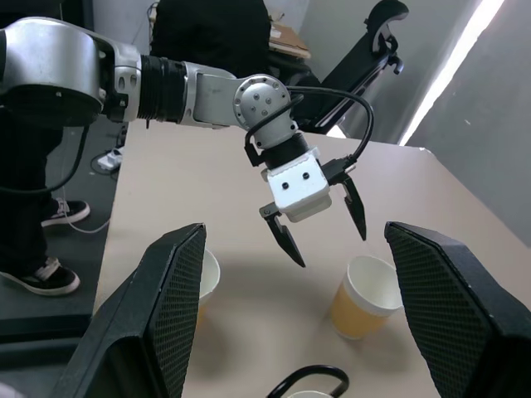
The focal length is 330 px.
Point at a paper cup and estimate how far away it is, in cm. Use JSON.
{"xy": [367, 275], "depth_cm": 40.3}
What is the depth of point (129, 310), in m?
0.062
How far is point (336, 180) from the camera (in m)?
0.301
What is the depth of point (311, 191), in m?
0.279
